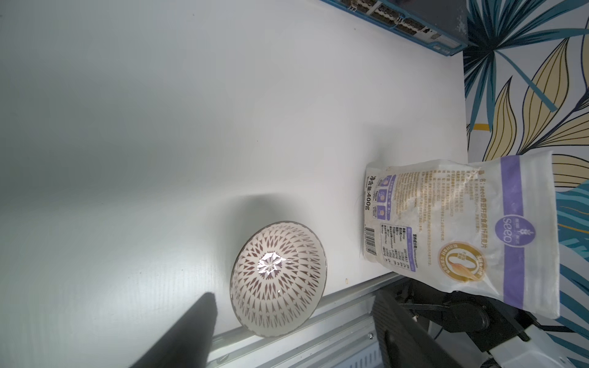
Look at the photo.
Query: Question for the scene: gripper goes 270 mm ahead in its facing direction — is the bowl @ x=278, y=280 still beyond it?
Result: No.
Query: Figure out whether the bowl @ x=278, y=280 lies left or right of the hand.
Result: Left, as far as I can tell.
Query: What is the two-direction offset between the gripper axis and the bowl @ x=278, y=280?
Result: The gripper should go 19 mm to the left and 134 mm down.
